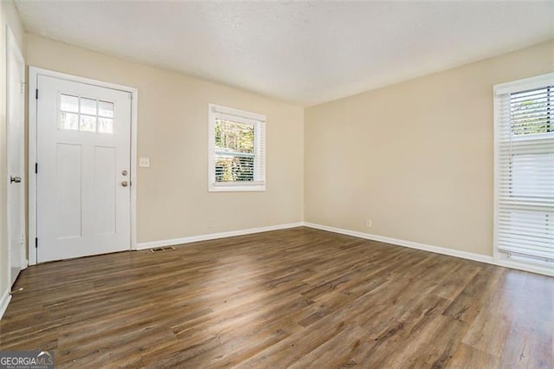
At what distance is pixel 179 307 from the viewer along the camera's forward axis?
2018 millimetres

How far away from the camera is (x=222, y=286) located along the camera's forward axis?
8.03ft

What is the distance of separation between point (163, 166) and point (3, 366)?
280 centimetres

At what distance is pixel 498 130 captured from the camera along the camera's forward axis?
3188 mm

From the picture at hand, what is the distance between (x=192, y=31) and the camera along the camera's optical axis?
9.20 ft

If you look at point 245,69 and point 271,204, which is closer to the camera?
point 245,69

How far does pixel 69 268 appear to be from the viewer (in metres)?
2.84

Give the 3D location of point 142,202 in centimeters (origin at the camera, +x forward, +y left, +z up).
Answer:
(367, 194, -26)

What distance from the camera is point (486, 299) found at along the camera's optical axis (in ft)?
7.32

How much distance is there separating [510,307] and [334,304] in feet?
4.71

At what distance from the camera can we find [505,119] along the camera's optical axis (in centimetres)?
316

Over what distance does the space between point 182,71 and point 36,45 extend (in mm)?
1633

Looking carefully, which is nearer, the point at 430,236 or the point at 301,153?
the point at 430,236

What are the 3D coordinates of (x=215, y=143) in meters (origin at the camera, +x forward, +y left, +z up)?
(4.47, 1.07, 0.72)

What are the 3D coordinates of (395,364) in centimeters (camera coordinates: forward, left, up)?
(141, -66, -100)

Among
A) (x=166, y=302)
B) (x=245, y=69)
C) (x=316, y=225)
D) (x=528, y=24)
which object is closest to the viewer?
(x=166, y=302)

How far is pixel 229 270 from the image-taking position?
2.87m

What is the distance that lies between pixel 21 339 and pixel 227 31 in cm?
308

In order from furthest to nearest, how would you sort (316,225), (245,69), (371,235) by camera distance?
(316,225) → (371,235) → (245,69)

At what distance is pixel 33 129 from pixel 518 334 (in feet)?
15.9

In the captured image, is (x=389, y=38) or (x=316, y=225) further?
(x=316, y=225)

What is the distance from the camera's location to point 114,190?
3455mm

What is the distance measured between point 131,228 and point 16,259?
1.23m
